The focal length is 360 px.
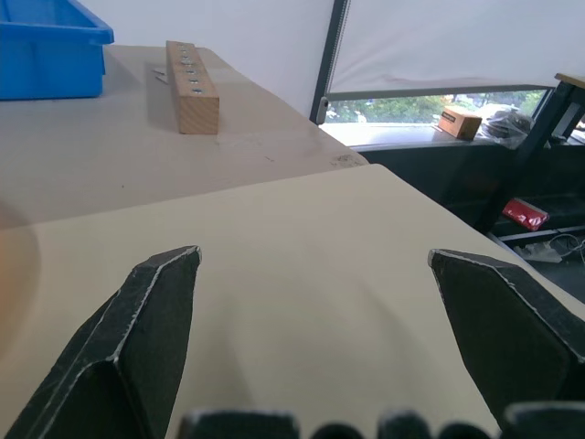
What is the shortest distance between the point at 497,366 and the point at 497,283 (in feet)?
0.057

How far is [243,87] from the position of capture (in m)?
0.452

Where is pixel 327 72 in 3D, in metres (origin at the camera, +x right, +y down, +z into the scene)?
(0.109, -0.405, 0.995)

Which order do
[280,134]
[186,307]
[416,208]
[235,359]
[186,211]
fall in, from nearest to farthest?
[186,307] → [235,359] → [186,211] → [416,208] → [280,134]

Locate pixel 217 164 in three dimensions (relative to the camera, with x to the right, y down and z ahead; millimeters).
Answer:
(-54, -42, 274)

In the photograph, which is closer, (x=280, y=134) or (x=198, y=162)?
(x=198, y=162)

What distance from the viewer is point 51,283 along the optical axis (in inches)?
6.03

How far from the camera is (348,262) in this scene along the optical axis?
19.4 cm

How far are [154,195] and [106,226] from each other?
40 mm

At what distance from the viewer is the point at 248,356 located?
133 mm

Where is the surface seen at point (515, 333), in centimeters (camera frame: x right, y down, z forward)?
(4.4, 2.2, 6.9)

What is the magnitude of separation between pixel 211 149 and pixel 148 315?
240 mm

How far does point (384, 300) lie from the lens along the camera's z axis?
0.172 m

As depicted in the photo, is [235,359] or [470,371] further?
[235,359]

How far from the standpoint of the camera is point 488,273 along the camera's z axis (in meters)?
0.077

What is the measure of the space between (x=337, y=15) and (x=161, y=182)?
872 mm

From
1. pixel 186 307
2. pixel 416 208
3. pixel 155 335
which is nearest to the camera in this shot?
pixel 155 335

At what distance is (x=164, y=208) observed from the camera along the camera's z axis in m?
0.212

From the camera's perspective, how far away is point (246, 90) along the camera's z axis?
0.443m

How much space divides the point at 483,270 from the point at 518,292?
1.0 centimetres

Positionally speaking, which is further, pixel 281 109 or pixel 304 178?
pixel 281 109

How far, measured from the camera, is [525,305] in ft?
0.218

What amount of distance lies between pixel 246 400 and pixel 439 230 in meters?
0.179
